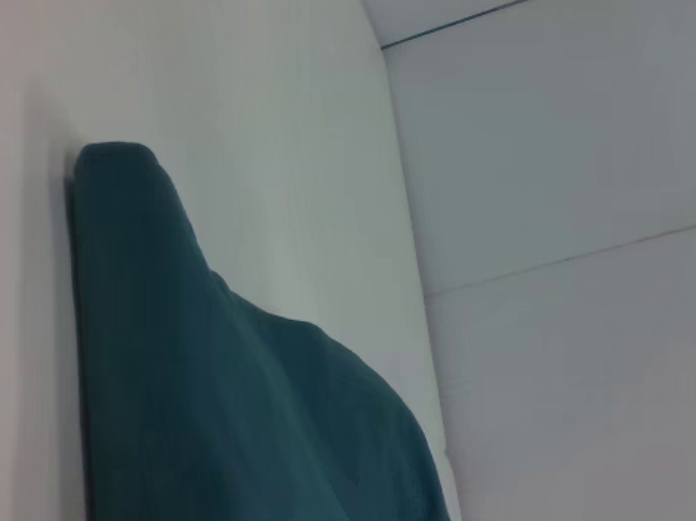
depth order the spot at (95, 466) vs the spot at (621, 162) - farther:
the spot at (621, 162)
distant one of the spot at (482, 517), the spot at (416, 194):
the spot at (416, 194)
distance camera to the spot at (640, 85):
1.077 m
